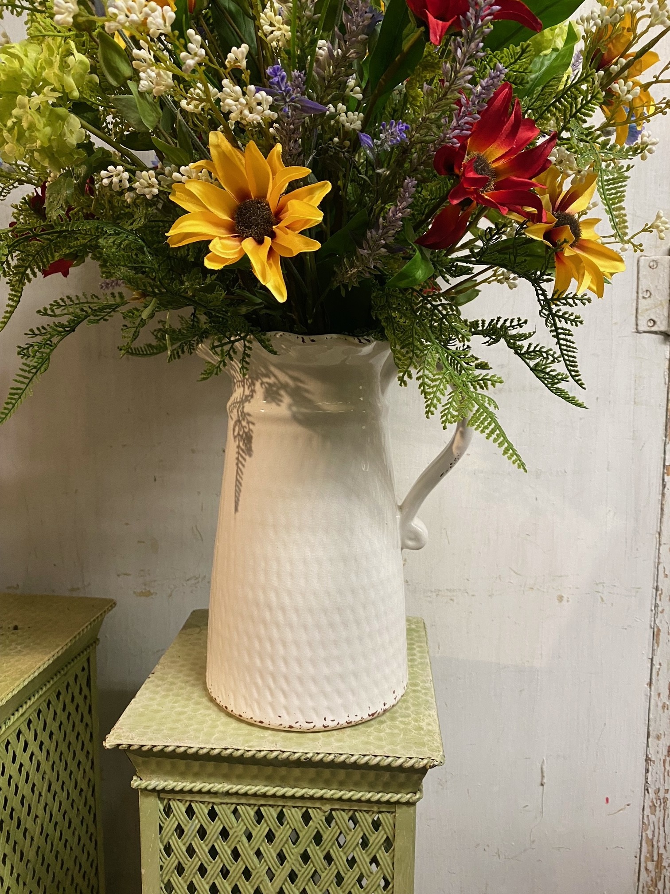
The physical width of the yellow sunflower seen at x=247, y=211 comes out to 3.8 in.
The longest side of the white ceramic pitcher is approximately 12.2 in.
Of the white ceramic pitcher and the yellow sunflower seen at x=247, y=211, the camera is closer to the yellow sunflower.
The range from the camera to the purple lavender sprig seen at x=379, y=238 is 24.5 in.
